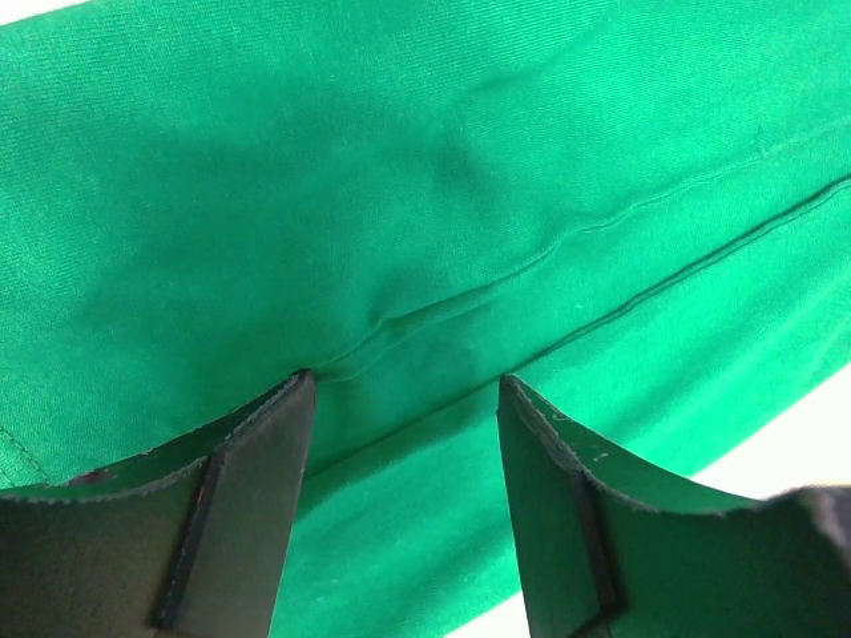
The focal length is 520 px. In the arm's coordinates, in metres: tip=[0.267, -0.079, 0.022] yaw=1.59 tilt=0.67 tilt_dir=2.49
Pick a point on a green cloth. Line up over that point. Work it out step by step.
Green cloth: pixel (415, 202)
Where the gripper would land: (387, 367)
Error right in the image: about 0.009 m
Error up in the image: about 0.050 m
Image right, in the arm's axes = (cos(yaw), sin(yaw)) = (cos(1.59), sin(1.59)) = (-0.019, 1.000)
Image up, in the arm's axes = (-sin(yaw), cos(yaw)) = (-1.000, -0.019)
Move = error right * image right + error up * image up = 0.009 * (-0.019, 1.000) + 0.050 * (-1.000, -0.019) = (-0.050, 0.008) m
New position = tip + move = (0.267, -0.079) + (-0.050, 0.008) = (0.217, -0.071) m
Length of the move = sqrt((-0.050)^2 + 0.008^2) = 0.051 m
Lined up to begin with (within 0.02 m)? 0.051 >= 0.02, so no
